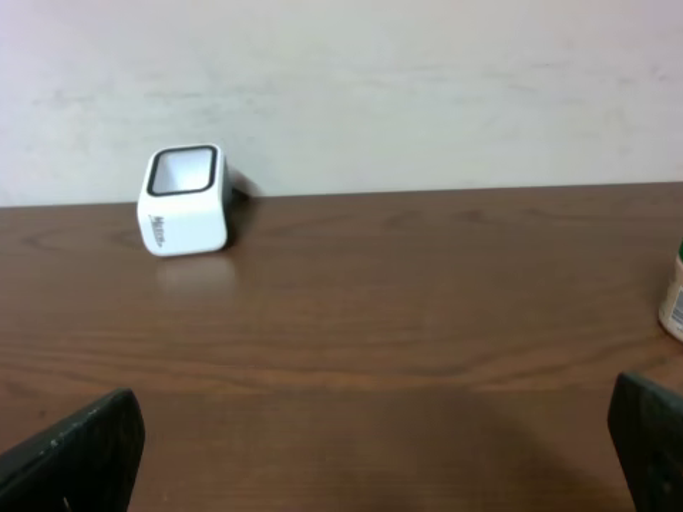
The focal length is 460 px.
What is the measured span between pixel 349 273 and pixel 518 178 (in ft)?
0.967

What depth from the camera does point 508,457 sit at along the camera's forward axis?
269 mm

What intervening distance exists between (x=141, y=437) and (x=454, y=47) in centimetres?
54.3

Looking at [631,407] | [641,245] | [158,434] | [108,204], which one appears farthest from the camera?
[108,204]

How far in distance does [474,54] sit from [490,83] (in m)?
0.039

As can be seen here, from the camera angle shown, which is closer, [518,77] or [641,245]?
[641,245]

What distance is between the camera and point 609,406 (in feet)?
0.285

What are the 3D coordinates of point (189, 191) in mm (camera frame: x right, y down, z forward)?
(-157, -68, 491)

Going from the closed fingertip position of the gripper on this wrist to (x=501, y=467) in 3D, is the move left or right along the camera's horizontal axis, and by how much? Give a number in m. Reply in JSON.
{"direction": "right", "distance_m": 0.088}

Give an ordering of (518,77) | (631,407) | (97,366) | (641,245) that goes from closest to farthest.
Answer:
(631,407)
(97,366)
(641,245)
(518,77)

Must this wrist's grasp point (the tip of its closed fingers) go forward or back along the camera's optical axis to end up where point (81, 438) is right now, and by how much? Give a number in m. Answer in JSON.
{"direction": "back", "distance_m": 0.020}

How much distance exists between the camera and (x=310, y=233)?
535 mm

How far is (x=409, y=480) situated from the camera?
10.34 inches

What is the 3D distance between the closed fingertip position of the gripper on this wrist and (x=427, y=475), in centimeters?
19.8

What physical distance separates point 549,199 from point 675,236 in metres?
0.143

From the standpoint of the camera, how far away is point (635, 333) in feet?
1.138

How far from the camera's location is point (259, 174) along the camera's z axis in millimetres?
632

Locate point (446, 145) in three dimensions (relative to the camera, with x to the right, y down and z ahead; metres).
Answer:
(0.135, -0.142, 0.587)

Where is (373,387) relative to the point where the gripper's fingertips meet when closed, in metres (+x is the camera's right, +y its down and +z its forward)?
(0.018, 0.059, 0.231)

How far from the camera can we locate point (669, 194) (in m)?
0.551

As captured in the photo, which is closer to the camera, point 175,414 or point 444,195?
point 175,414

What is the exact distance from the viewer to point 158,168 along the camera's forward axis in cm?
54.5

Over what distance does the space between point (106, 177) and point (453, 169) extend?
477 mm

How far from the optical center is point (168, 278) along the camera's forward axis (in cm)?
47.4

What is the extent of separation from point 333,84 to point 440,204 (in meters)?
0.197

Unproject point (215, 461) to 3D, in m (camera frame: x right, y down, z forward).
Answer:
(-0.076, 0.126, 0.286)

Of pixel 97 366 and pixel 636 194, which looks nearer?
pixel 97 366
